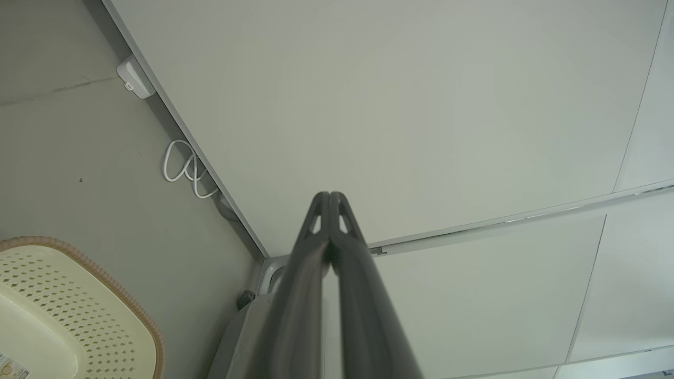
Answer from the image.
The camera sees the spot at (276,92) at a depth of 0.635 m.
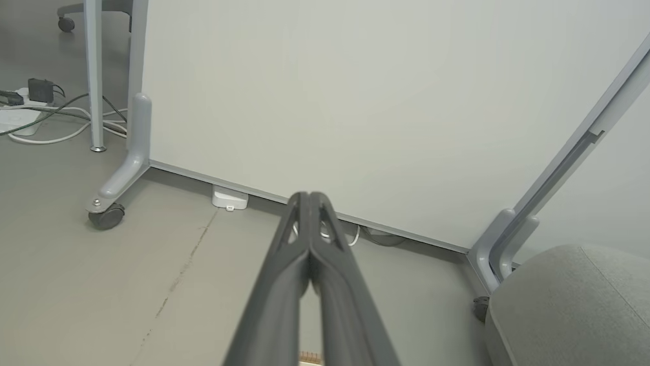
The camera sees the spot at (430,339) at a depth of 0.710 m.
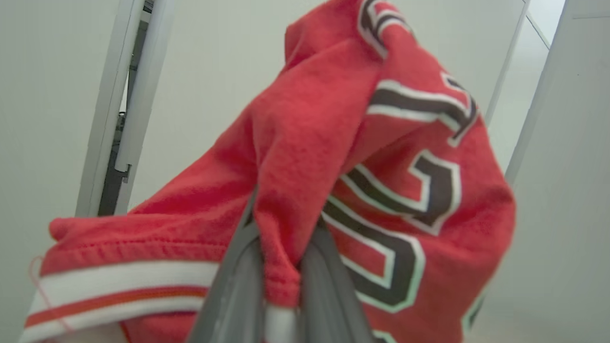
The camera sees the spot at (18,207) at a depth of 0.385 m.
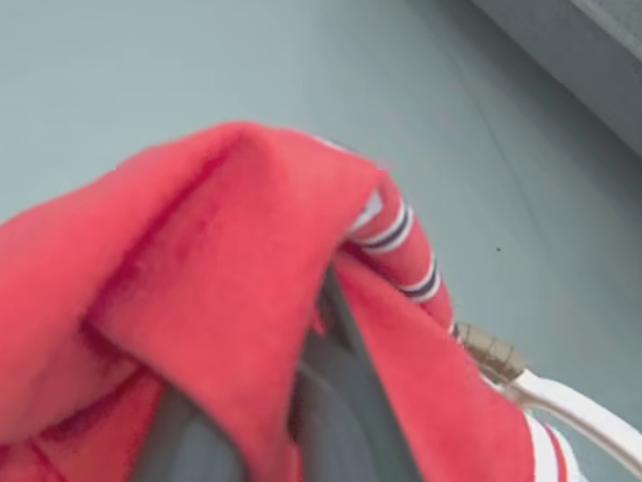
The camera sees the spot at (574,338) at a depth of 0.417 m.
